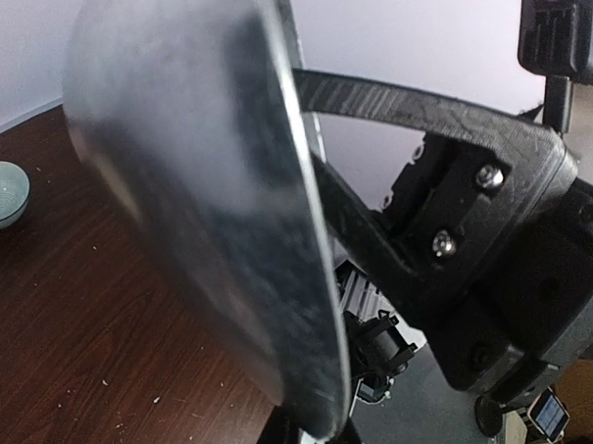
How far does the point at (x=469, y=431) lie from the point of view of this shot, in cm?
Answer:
55.3
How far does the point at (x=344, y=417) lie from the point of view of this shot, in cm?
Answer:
6.8
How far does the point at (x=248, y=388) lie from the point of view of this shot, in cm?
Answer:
42.0
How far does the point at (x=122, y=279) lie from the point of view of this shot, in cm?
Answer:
42.1
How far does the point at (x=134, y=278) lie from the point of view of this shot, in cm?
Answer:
43.2
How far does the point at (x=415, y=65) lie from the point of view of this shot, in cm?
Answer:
44.0
